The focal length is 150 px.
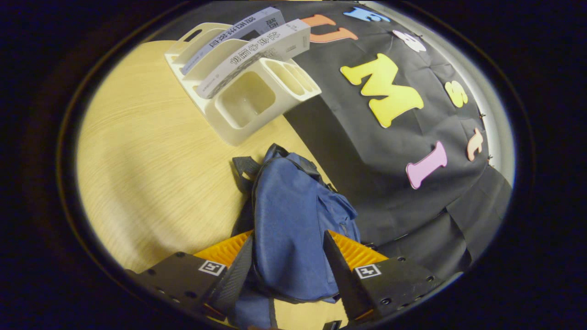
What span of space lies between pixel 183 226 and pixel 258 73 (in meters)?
0.224

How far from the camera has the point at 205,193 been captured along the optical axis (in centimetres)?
14.8

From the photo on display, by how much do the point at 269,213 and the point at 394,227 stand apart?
34.08 inches

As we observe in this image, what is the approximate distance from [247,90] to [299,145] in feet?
1.294

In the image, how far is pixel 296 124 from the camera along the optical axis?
0.620 metres

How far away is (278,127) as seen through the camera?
0.480 meters

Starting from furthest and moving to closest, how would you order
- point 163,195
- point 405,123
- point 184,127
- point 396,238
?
point 396,238
point 405,123
point 184,127
point 163,195

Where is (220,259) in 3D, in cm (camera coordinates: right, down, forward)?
(-4.8, 6.3, 7.9)

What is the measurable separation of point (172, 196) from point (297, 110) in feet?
2.004

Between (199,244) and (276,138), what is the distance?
0.369 meters

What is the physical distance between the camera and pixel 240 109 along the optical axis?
0.210 meters

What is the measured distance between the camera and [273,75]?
0.497ft

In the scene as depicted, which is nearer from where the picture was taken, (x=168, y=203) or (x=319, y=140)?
(x=168, y=203)

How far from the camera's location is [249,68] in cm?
14.6

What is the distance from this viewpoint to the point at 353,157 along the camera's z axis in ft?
2.044

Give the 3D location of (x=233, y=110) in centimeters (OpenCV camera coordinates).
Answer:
(-9.3, -12.4, 20.7)

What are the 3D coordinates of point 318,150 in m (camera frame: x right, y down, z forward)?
(0.118, -0.144, 0.651)

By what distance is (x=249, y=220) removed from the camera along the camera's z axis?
0.169m

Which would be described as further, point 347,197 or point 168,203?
point 347,197

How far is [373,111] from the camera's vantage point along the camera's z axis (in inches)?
20.82

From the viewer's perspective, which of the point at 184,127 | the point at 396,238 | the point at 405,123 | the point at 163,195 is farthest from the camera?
the point at 396,238

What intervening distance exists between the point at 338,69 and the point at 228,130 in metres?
0.617

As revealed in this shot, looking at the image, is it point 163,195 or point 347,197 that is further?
point 347,197
